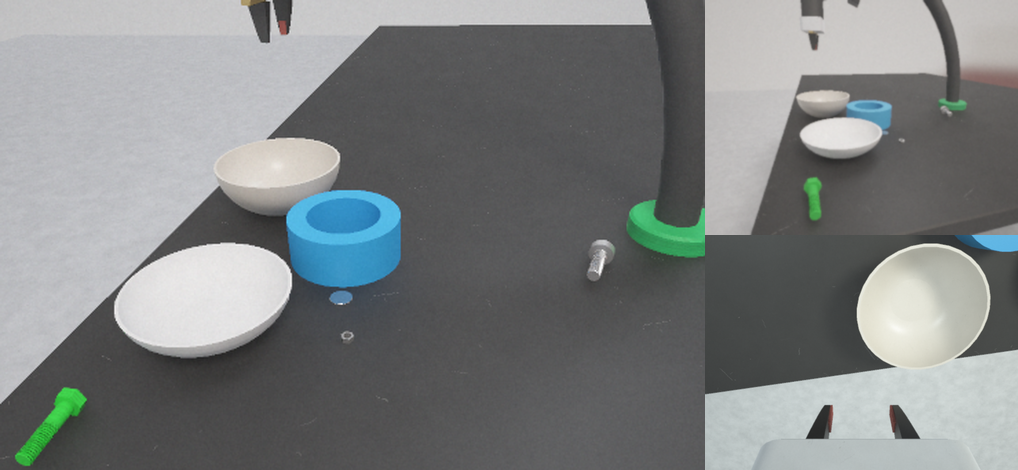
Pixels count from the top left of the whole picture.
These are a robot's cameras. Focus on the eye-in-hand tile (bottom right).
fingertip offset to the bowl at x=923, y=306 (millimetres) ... right: 90; up: 21; forward: 178
